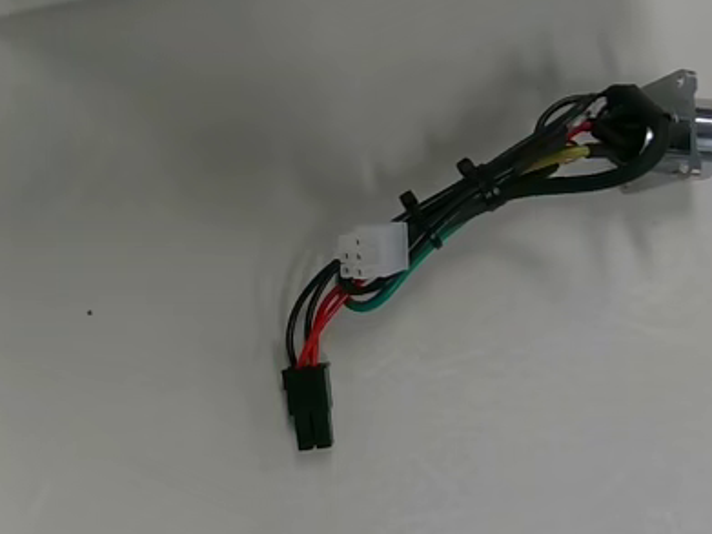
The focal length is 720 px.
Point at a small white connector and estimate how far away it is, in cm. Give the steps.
Position in the image: (376, 250)
Endpoints: (368, 224), (375, 280)
Span in the image = sqrt((375 - 368)^2 + (280 - 224)^2) = 56 px
True span ≈ 1.6 cm
Distance = focal length * true span / span in the image = 720 * 1.6 / 56 = 20.6 cm
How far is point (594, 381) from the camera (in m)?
0.229
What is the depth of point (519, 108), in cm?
24.2
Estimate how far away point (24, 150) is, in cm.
24.3
